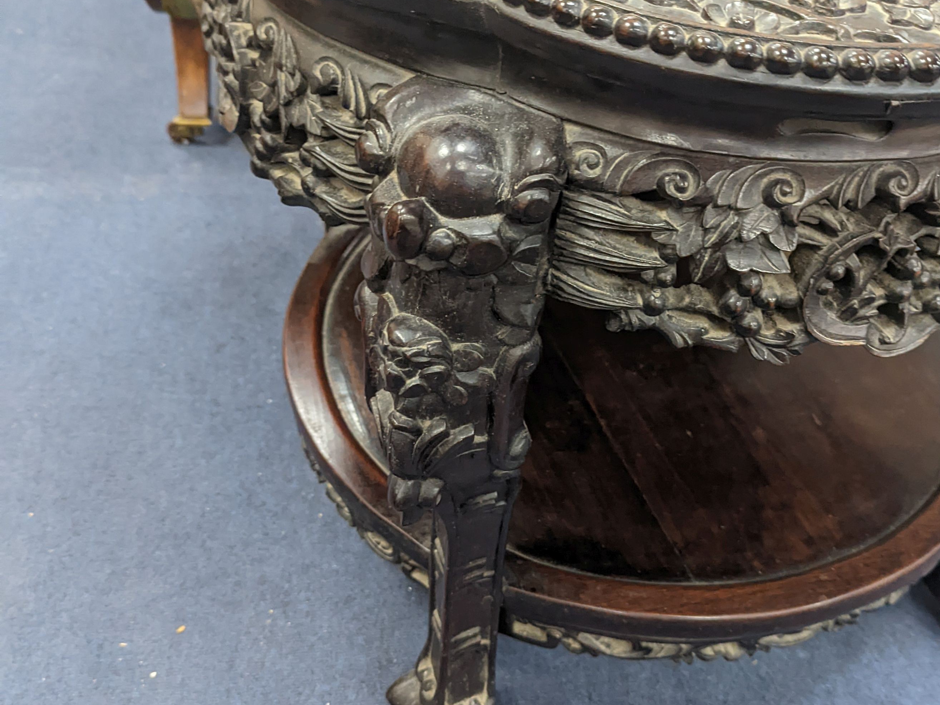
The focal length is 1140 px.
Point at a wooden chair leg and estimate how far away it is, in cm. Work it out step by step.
Position in the image: (190, 81)
Edge pixels: (188, 18), (188, 144)
Size in the image = 144 − 18 = 126 px
Actual size ≈ 14.2 cm
Distance from the camera = focal length × actual size / size in the image = 1140 × 14.2 / 126 = 128.5 cm
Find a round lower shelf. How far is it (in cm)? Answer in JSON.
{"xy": [677, 474], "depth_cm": 83.1}
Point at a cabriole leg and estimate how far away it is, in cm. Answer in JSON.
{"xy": [453, 383], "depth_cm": 54.3}
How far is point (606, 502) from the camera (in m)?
0.80
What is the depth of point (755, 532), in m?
0.79
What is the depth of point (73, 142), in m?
1.30
